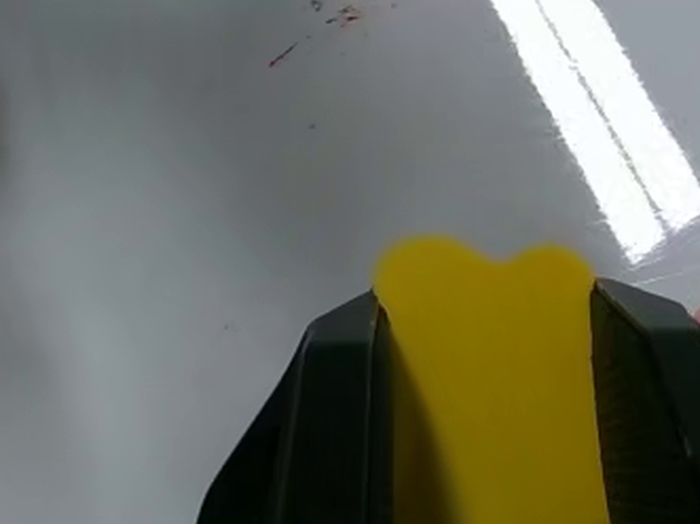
Question: From where this photo was taken, how far away is the point at (506, 290)? I need it in cm. Format: JSON
Answer: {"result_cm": 9.9}

Question: How far is the spot located at (498, 457) from me, looking through this camera? I need it in cm. Format: JSON
Answer: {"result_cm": 9.2}

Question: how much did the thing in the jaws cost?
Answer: Can't tell its price from a photo.

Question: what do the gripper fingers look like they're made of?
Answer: They look like black plastic or rubber, though it's hard to be sure which.

Question: Is the gap between the camera and the point at (282, 34) smaller than 11 centimeters? Format: JSON
Answer: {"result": false}

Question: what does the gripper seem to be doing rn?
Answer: holding a yellow object

